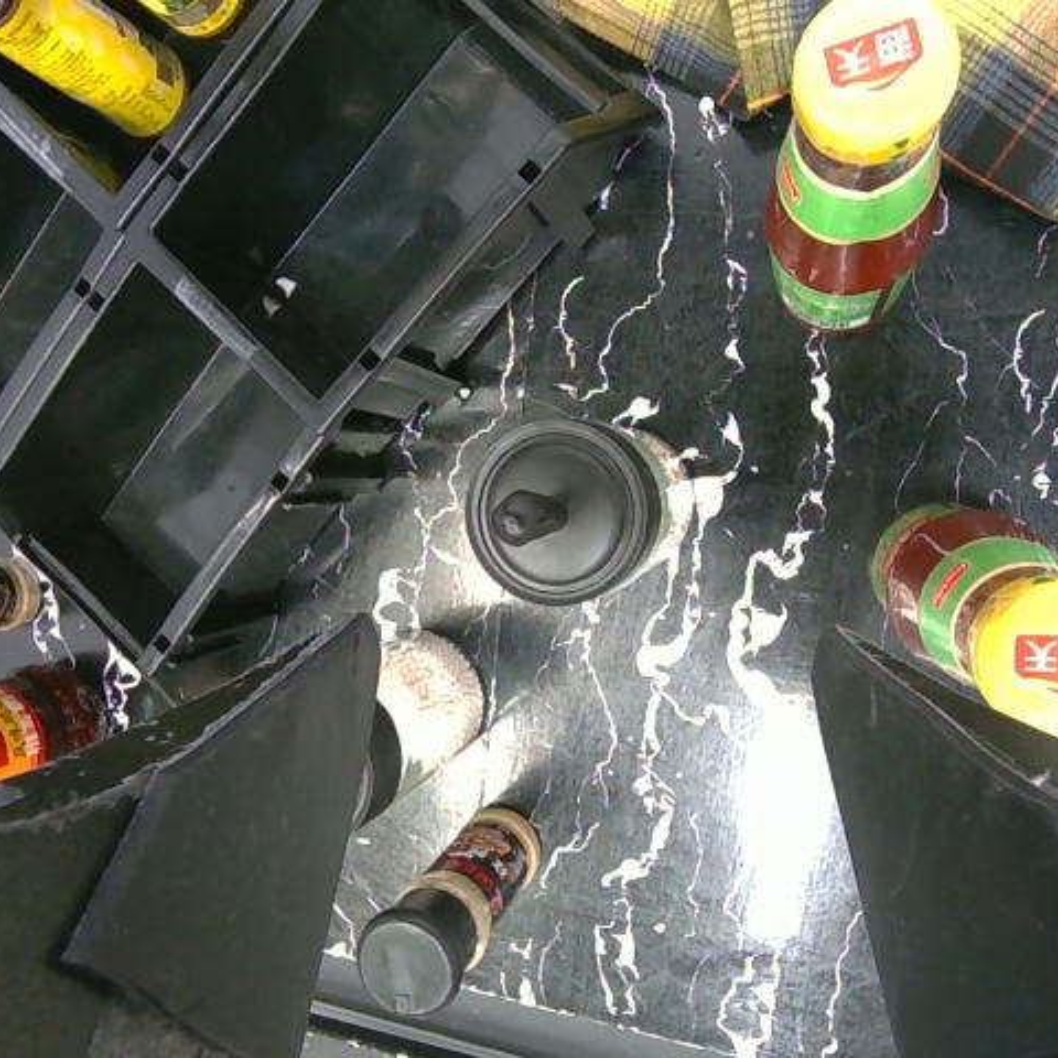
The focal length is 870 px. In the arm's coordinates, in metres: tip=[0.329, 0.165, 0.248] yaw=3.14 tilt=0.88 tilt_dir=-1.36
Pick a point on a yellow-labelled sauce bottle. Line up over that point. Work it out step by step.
Yellow-labelled sauce bottle: pixel (76, 45)
Where the gripper would land: (729, 571)
Error right in the picture: about -0.248 m
Error up in the picture: about 0.215 m
Picture right, in the arm's axes = (cos(yaw), sin(yaw)) = (cos(3.14), sin(3.14)) = (-1.000, 0.002)
Picture up, in the arm's axes = (-sin(yaw), cos(yaw)) = (-0.002, -1.000)
Move = error right * picture right + error up * picture up = -0.248 * (-1.000, 0.002) + 0.215 * (-0.002, -1.000) = (0.248, -0.215) m
Target = tip + move = (0.329, 0.165) + (0.248, -0.215) = (0.577, -0.050) m
Length of the move = sqrt(0.248^2 + (-0.215)^2) = 0.328 m
Lined up already (within 0.02 m)? 0.328 >= 0.02, so no
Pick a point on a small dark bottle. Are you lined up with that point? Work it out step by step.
Small dark bottle: pixel (424, 942)
Where the gripper would land: (729, 571)
Error right in the picture: about -0.099 m
Error up in the picture: about -0.128 m
Picture right, in the arm's axes = (cos(yaw), sin(yaw)) = (cos(3.14), sin(3.14)) = (-1.000, 0.002)
Picture up, in the arm's axes = (-sin(yaw), cos(yaw)) = (-0.002, -1.000)
Move = error right * picture right + error up * picture up = -0.099 * (-1.000, 0.002) + (-0.128) * (-0.002, -1.000) = (0.099, 0.128) m
Target = tip + move = (0.329, 0.165) + (0.099, 0.128) = (0.428, 0.293) m
Length of the move = sqrt(0.099^2 + 0.128^2) = 0.162 m
Lined up (within 0.02 m)? 0.162 >= 0.02, so no
